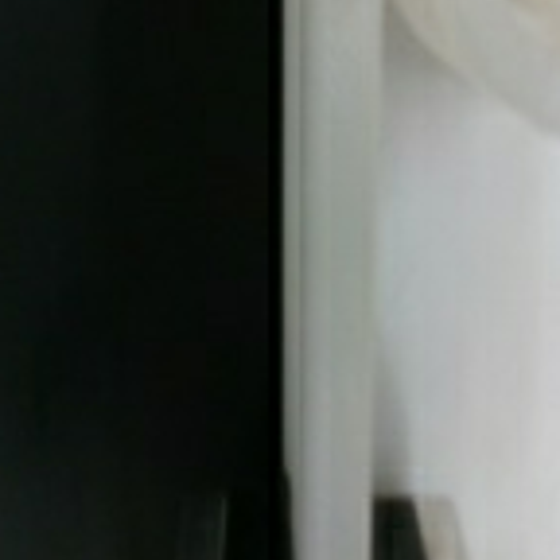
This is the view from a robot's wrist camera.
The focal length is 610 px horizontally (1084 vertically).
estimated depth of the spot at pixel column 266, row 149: 9 centimeters
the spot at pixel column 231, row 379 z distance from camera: 9 centimeters
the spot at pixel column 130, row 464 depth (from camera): 9 centimeters
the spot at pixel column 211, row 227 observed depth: 8 centimeters
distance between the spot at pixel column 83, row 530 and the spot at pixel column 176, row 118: 4 centimeters
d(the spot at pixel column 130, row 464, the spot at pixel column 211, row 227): 2 centimeters
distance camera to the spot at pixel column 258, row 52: 8 centimeters
